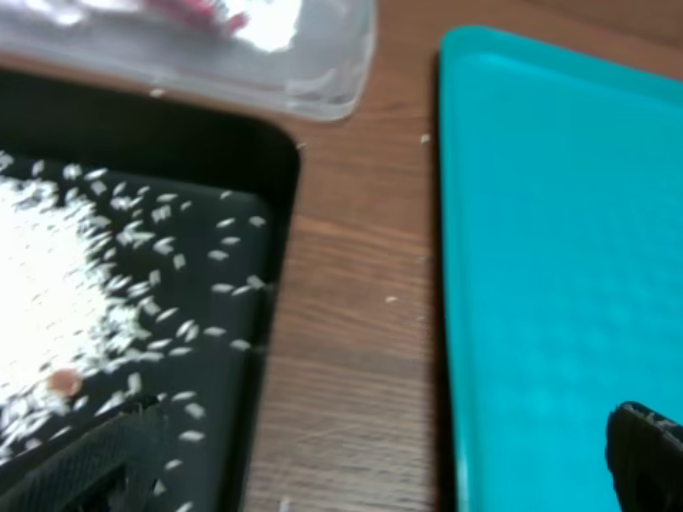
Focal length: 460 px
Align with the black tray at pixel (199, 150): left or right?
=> left
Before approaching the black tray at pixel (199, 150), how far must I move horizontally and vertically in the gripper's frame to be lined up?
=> left 87 mm / up 23 mm
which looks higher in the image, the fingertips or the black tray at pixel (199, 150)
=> the black tray at pixel (199, 150)
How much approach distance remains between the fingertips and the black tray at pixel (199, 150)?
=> 141 mm
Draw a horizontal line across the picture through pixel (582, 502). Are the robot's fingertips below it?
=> no
